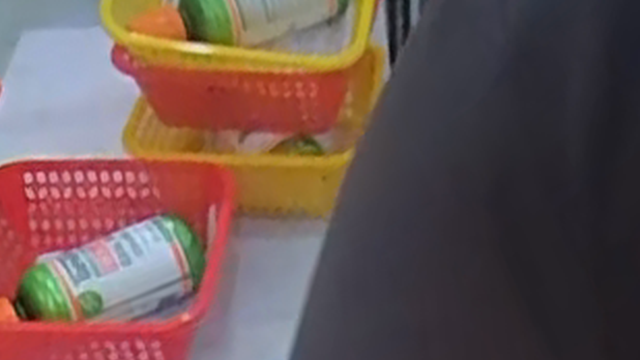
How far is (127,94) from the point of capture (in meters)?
1.323

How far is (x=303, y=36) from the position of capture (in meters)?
1.092

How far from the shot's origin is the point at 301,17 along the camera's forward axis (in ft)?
3.599

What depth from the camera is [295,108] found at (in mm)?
1093

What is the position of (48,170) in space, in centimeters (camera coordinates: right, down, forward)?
(-23.5, -0.8, 103.0)

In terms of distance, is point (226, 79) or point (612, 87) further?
point (226, 79)

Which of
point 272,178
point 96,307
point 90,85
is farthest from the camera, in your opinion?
point 90,85

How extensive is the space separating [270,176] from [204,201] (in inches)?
2.48

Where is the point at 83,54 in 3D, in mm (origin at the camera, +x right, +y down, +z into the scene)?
(-254, -135, 1277)

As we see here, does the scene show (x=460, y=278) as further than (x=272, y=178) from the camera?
No

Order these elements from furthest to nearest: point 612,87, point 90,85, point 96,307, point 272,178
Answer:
point 90,85
point 272,178
point 96,307
point 612,87

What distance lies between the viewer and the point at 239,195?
1.035 metres

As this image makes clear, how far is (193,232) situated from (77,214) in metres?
0.121

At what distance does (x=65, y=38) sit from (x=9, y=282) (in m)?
0.383

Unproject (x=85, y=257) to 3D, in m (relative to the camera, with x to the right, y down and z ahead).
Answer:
(-0.186, 0.062, 0.943)

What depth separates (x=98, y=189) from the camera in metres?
1.044

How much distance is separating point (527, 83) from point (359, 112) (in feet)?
3.015

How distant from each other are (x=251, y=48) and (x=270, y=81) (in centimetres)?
3.5

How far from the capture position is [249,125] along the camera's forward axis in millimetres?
1113

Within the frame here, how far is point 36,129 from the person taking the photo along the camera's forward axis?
1.241m

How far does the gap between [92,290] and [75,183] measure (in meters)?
0.141

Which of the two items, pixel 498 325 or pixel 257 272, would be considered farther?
pixel 257 272

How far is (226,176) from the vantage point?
40.39 inches
